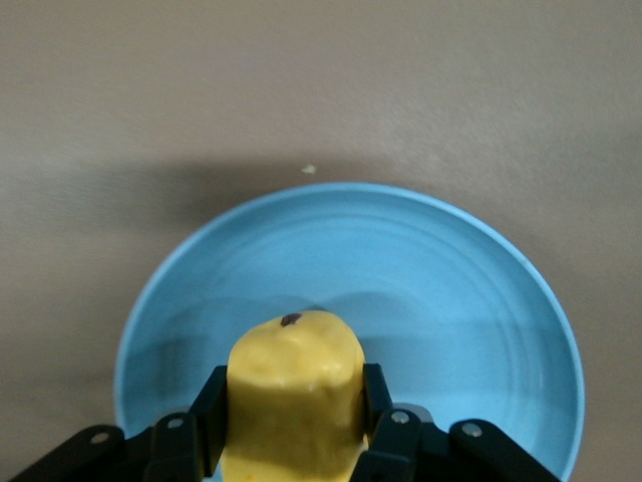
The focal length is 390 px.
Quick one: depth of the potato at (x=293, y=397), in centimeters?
13.5
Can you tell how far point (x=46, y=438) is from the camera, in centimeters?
20.3
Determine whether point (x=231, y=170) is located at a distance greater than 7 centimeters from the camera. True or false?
True.
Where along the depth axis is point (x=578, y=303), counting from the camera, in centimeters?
17.7
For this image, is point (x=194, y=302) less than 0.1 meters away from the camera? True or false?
False.
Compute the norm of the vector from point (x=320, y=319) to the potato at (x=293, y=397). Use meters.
0.032
